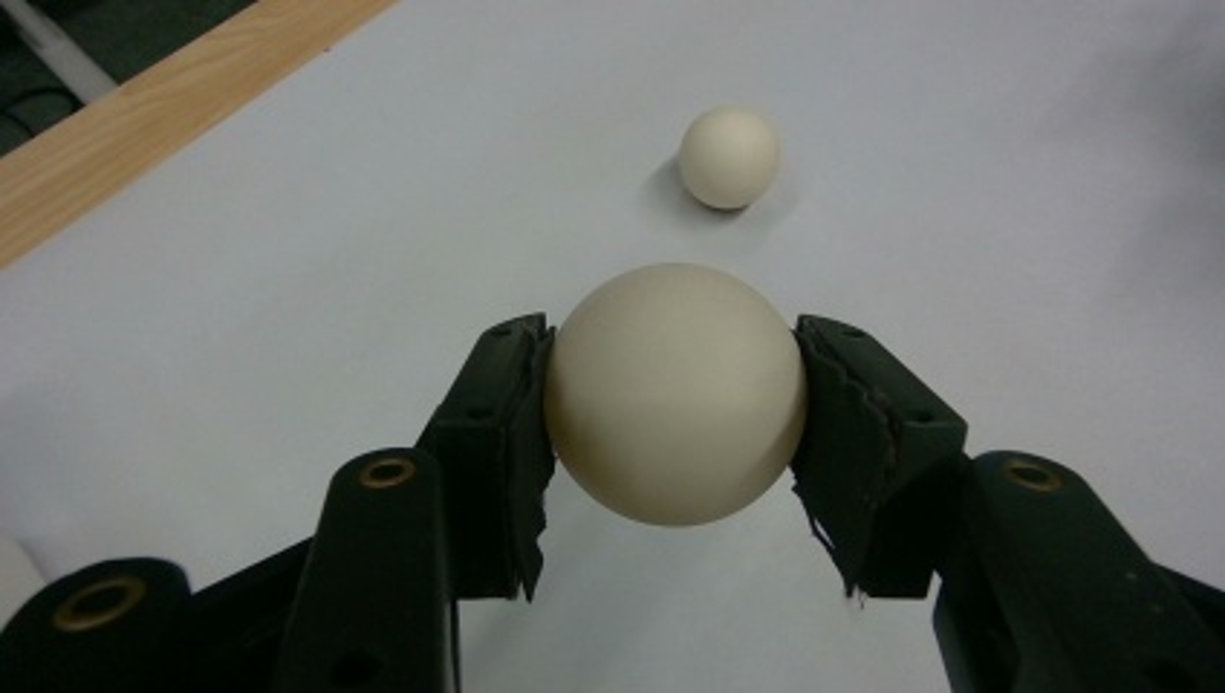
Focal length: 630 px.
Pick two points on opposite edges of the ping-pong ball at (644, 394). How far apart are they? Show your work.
True size ≈ 3.7 cm
Endpoints: (544, 394), (804, 394)
Apparent size = 804 - 544 = 260 px
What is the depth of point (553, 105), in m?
0.30
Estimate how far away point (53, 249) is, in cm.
26.7
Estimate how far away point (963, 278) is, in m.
0.25
